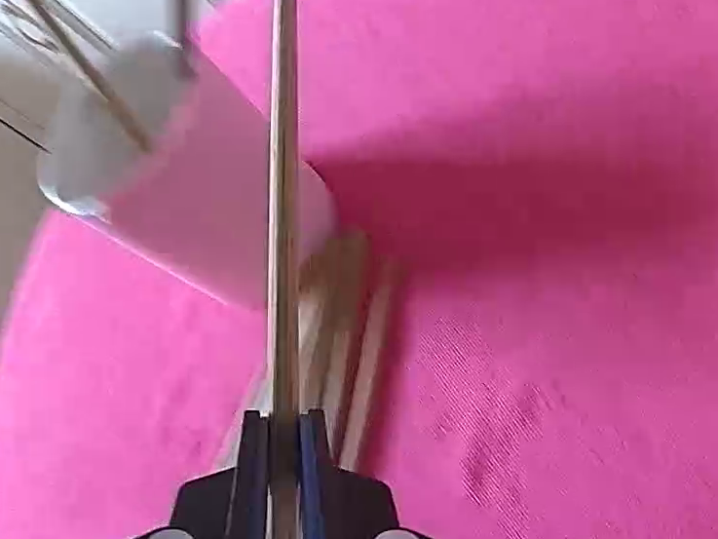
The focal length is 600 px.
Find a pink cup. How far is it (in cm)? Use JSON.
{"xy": [183, 203], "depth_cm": 20.7}
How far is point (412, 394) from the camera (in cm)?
23.2
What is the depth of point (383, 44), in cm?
30.5
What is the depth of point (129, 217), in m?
0.203
